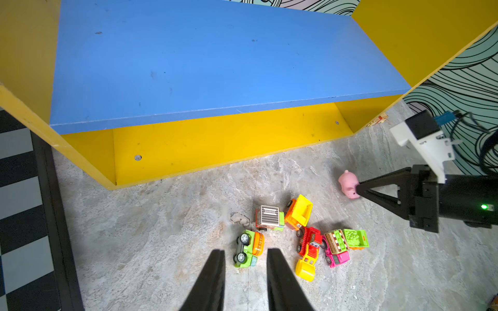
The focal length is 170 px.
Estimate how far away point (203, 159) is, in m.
0.300
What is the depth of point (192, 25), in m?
0.229
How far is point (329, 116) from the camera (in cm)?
42.0
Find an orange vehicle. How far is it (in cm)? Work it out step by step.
Position in the image: (299, 206)
Endpoints: (292, 228), (303, 196)
Span in the image = sqrt((303 - 292)^2 + (228 - 196)^2) = 34 px
True span ≈ 5.2 cm
Depth = focal length * true span / span in the image = 170 * 5.2 / 34 = 26.0 cm
